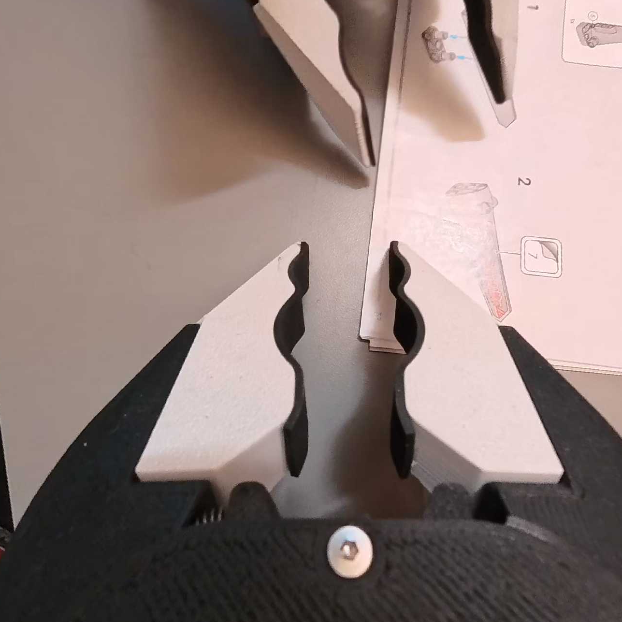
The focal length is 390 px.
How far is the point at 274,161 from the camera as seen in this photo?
165mm

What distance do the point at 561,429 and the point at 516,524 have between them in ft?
0.068

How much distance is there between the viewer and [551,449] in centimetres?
6.4

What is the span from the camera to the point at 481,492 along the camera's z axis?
64 mm

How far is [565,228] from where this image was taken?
0.146 metres

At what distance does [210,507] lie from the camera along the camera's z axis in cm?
6.9

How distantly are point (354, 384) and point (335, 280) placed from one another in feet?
0.134

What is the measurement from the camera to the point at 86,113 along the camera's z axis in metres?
0.178

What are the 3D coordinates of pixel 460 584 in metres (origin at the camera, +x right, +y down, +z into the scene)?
(0.019, 0.033, 0.048)

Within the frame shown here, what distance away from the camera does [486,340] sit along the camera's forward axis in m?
0.085

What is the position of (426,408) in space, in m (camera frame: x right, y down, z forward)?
(0.023, 0.018, 0.073)

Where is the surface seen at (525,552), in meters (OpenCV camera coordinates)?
(0.028, 0.031, 0.050)

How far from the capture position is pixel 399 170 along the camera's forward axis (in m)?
0.158

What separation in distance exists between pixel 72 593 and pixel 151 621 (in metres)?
0.014

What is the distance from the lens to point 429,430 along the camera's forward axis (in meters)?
0.069
